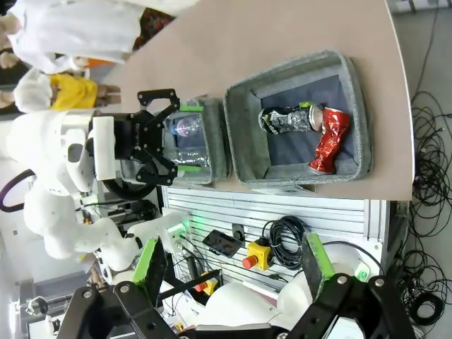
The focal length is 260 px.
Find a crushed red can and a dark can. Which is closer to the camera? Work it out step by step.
Crushed red can: at (336, 120), depth ≈ 41.3 cm
Dark can: at (304, 118), depth ≈ 45.9 cm
Comparison: 41.3 < 45.9
Closer: crushed red can
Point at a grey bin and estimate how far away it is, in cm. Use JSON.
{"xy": [259, 164], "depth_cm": 60.1}
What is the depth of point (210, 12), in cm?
66.2
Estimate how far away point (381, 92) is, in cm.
38.4
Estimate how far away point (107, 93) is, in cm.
234.4
